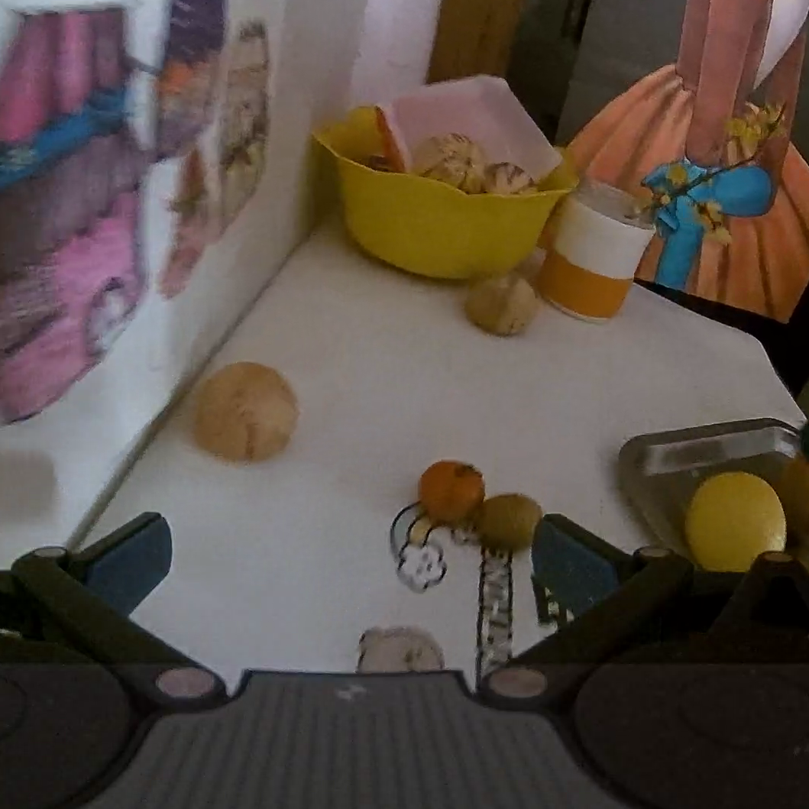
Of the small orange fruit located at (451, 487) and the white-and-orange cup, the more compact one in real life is the small orange fruit.
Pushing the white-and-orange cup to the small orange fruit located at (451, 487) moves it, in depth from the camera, closer
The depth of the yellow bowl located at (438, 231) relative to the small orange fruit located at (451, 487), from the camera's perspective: farther.
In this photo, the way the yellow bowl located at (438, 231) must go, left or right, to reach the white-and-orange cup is right.
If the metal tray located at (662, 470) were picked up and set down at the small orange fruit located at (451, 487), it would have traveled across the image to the left.
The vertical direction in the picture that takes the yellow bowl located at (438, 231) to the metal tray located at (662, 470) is down.
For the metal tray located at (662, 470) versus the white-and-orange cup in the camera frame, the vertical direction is down.
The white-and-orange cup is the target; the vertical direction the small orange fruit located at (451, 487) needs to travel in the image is up.
